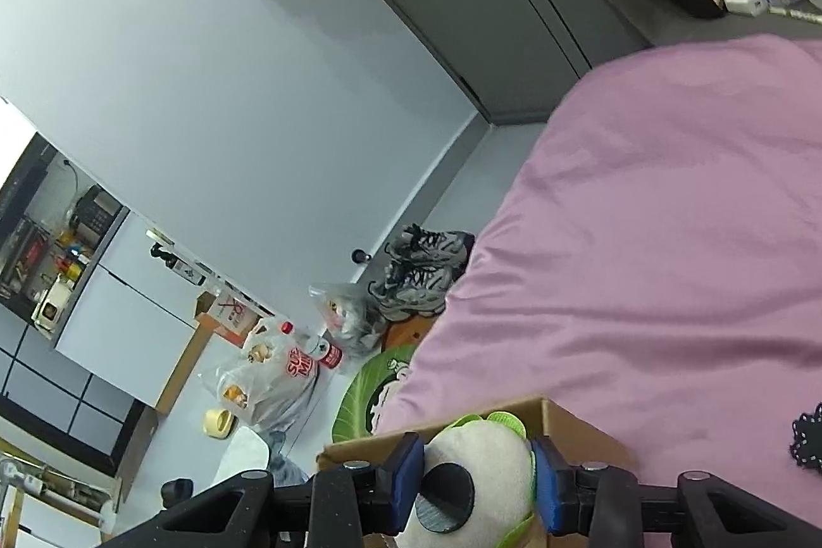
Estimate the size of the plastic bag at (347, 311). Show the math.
Physical size ≈ 20.3 cm
Endpoints: (332, 284), (370, 352)
Apparent size = sqrt((370 - 332)^2 + (352 - 284)^2) = 78 px
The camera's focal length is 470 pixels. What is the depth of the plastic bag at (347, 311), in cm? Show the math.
Distance from the camera = focal length * physical size / apparent size = 470 * 20.3 / 78 = 122.3 cm
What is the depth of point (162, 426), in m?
2.027
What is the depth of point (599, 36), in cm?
95.6
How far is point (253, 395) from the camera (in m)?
1.189
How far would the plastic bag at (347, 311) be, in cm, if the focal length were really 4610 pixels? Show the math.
Distance from the camera = focal length * physical size / apparent size = 4610 * 20.3 / 78 = 1199.8 cm
